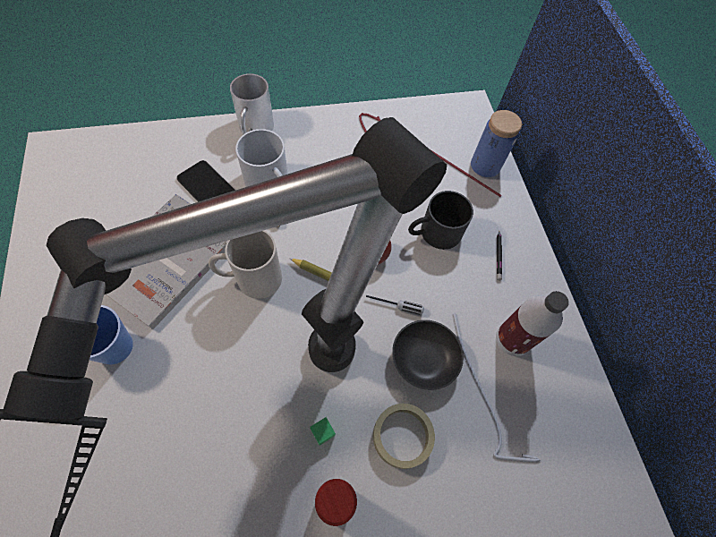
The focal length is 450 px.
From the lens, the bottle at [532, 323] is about 68.9 cm away.
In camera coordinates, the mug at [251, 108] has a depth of 91.4 cm.
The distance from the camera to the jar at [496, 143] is 88.1 cm.
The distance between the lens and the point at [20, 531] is 64.5 cm.
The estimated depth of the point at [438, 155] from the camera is 99.0 cm.
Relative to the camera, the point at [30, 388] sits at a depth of 44.6 cm.
